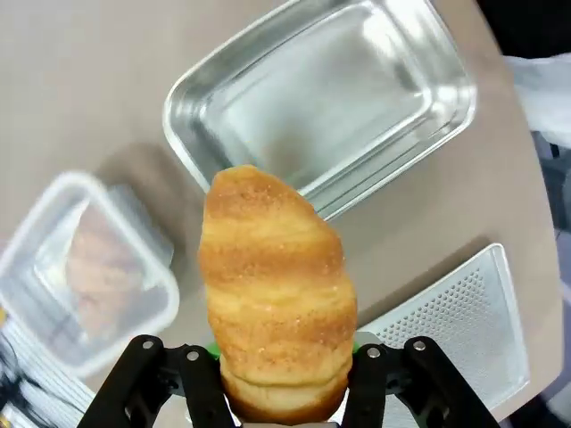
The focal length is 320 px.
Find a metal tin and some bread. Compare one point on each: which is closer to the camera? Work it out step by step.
Metal tin: pixel (332, 94), depth ≈ 23.0 cm
Bread: pixel (282, 303), depth ≈ 8.6 cm
Comparison: 8.6 < 23.0
Closer: bread
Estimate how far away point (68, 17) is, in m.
0.197
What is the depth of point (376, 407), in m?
0.076
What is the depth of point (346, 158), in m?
0.242
